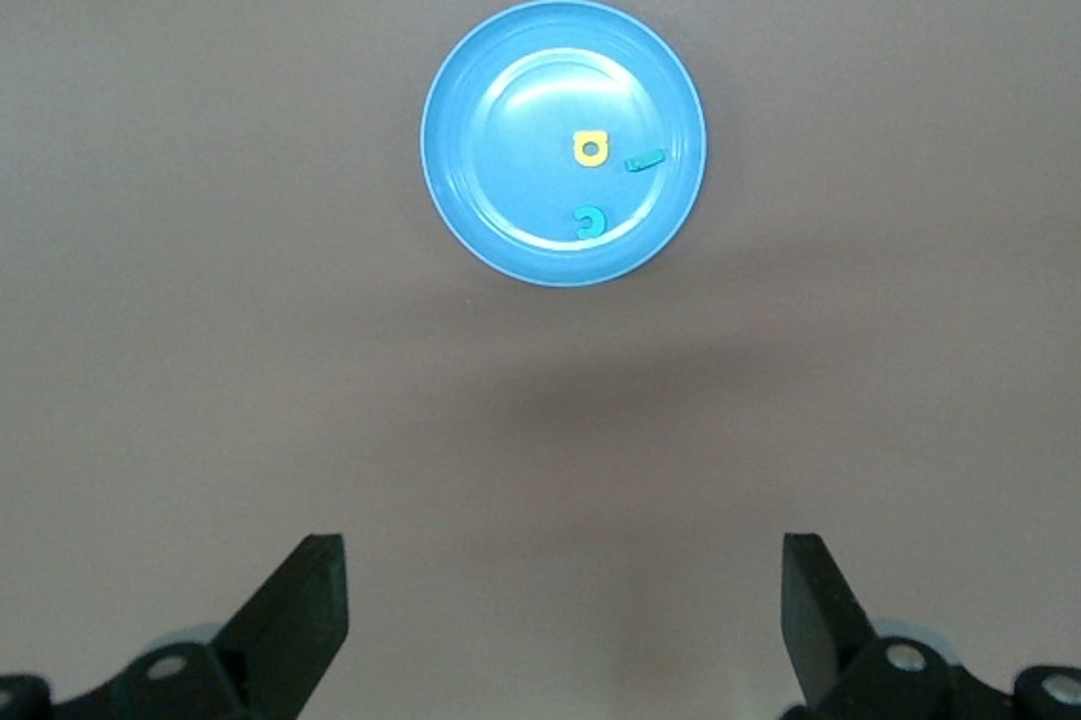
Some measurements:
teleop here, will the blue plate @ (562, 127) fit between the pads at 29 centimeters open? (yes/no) Yes
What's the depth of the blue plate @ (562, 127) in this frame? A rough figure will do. 53 centimeters
